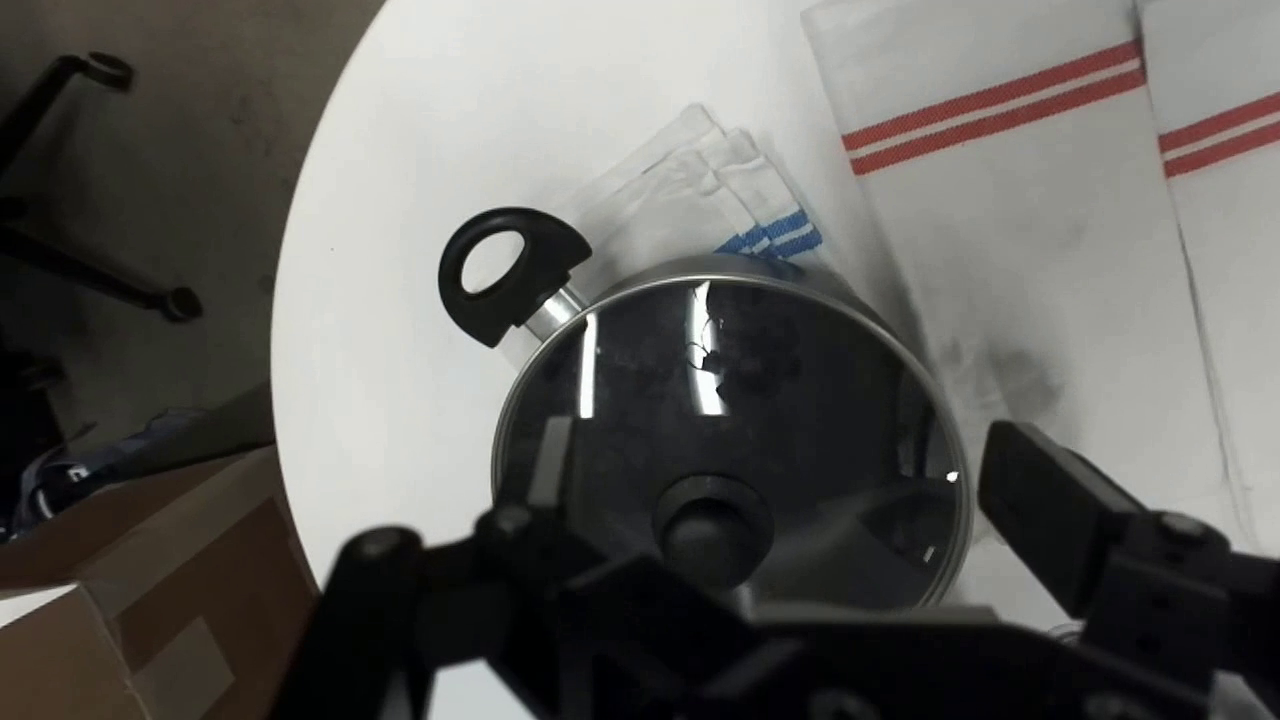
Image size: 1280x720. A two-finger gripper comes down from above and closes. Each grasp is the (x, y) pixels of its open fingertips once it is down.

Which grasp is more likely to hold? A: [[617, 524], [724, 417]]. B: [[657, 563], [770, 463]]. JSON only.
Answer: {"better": "B", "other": "misses"}

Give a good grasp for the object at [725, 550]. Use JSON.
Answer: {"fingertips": [[645, 549], [784, 486]]}

